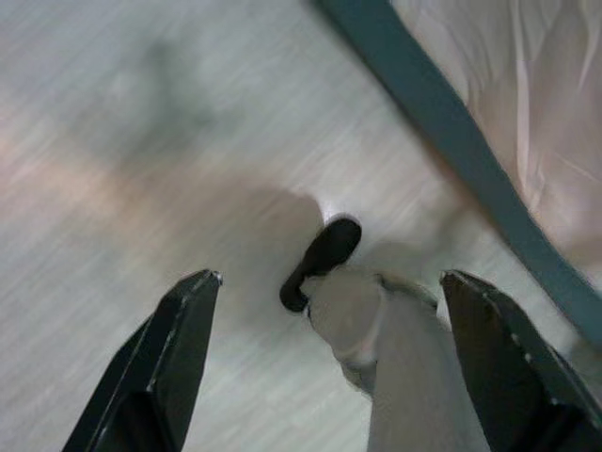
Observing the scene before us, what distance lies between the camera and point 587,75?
0.354 metres

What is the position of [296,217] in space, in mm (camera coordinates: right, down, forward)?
(-14, -14, 667)

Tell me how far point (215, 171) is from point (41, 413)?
1.732ft

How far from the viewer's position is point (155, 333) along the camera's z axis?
7.8cm

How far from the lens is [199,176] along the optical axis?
64.3cm

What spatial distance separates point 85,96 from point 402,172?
21.33 inches

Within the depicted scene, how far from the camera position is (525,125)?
0.434 m

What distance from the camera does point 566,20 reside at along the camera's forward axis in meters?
0.344

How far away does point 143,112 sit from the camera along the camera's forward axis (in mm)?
624

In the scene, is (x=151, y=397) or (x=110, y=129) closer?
(x=151, y=397)

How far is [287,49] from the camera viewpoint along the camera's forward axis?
638mm

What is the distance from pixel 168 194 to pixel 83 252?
173 mm

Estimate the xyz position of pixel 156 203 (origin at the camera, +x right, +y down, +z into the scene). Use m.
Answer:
(-0.248, -0.037, 0.641)

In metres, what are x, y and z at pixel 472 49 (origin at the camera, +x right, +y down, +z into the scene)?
(0.194, -0.204, 0.441)

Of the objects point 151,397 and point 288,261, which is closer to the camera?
point 151,397

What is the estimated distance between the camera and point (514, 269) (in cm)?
71.8

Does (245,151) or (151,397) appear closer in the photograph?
(151,397)

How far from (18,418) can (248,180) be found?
58.6 cm

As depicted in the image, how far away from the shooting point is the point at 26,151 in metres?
0.612

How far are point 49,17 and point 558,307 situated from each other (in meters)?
1.022

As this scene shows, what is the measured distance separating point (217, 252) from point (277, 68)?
327 mm
